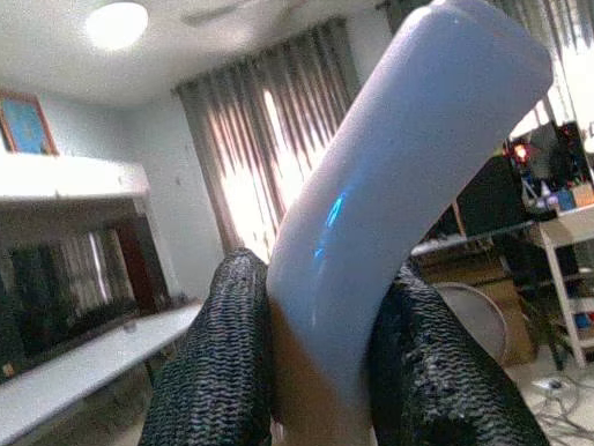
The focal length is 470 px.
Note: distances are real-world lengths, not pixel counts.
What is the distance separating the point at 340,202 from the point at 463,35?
0.102ft

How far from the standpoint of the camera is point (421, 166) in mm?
74

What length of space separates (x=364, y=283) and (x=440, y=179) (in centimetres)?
2.0

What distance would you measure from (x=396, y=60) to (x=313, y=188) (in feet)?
0.08

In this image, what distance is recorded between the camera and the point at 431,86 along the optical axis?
0.239ft

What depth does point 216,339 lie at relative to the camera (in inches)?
2.59

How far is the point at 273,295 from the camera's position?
3.14 inches

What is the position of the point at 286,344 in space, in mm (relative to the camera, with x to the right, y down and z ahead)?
(-2, 20, 77)

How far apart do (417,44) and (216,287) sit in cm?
5.3

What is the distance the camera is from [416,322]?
0.07 metres

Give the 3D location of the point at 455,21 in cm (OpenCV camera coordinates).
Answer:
(2.4, -3.0, 7.2)

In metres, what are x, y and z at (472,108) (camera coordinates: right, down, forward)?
(0.027, -0.018, 0.073)

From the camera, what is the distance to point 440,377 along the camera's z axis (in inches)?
2.38

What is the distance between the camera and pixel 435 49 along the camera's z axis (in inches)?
2.87

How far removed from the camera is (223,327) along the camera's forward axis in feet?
0.23

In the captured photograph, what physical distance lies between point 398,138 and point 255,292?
0.03m

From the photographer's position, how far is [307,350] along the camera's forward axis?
76 mm
